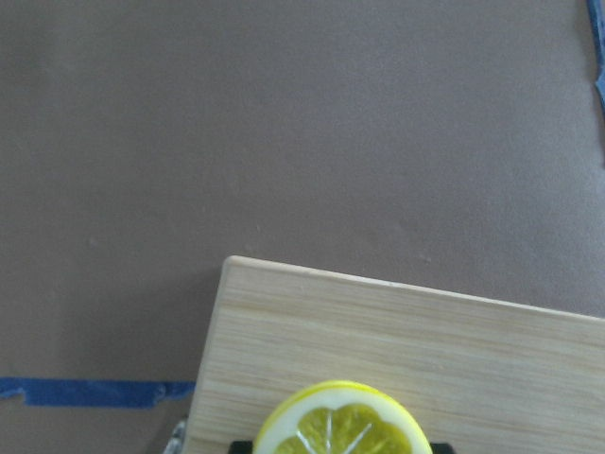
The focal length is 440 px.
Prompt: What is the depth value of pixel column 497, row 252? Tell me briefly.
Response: Pixel column 497, row 252 is at a depth of 19.0 cm.

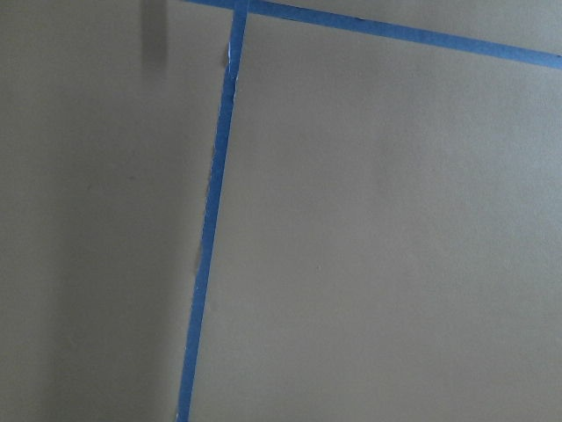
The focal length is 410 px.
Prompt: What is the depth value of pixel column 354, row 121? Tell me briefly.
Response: Pixel column 354, row 121 is at a depth of 31.2 cm.

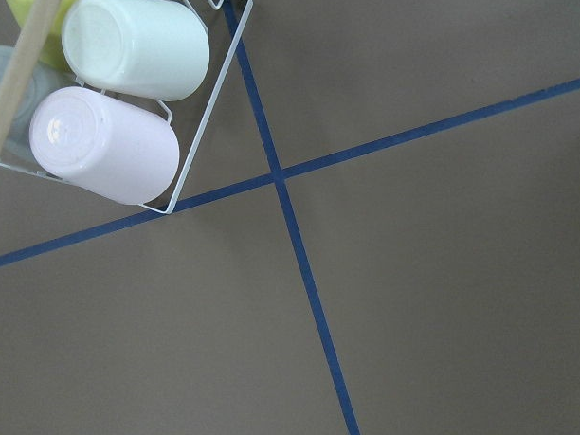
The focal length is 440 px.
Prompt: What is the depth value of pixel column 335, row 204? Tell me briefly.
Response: Pixel column 335, row 204 is at a depth of 42.3 cm.

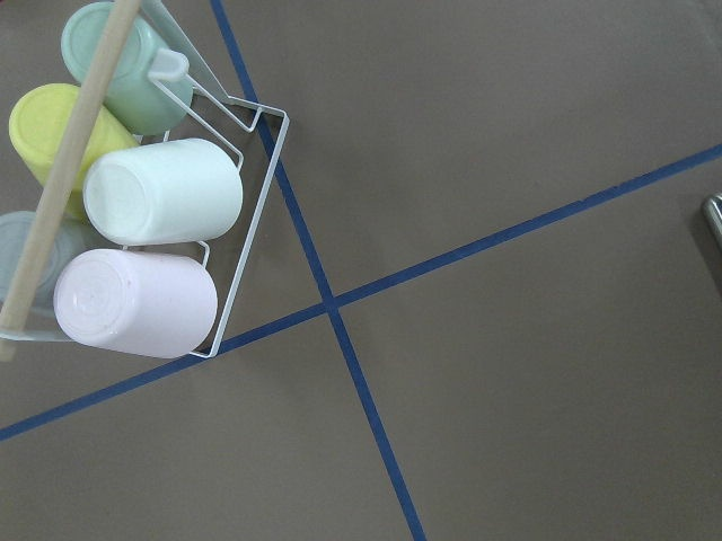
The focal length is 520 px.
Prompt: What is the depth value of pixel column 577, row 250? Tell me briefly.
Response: Pixel column 577, row 250 is at a depth of 44.6 cm.

